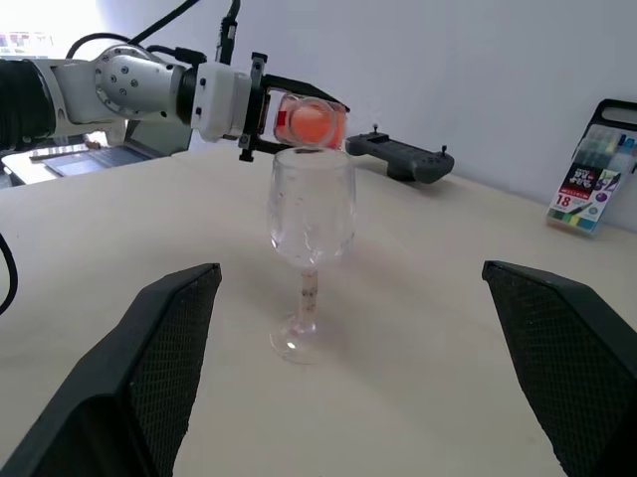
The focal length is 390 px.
depth at the spot at column 336, row 281: 43.6 cm
the spot at column 197, row 87 to the spot at column 256, row 350 straight line: 21.8 cm
sensor-to-spot at column 256, row 350 distance: 34.0 cm
farther object (the spot at column 569, row 233 | the spot at column 197, row 87): the spot at column 569, row 233
depth order the spot at column 279, row 106 vs the spot at column 573, row 184 - farther: the spot at column 573, row 184
